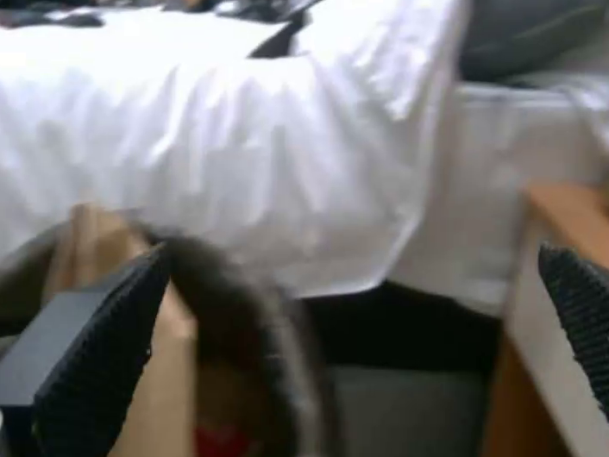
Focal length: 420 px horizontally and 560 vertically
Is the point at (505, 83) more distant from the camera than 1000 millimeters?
No
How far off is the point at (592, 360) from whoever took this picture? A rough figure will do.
It's 10 centimeters away.
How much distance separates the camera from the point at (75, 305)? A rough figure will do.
I'd estimate 9 centimeters.
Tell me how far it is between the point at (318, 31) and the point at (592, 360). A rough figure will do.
48 centimeters
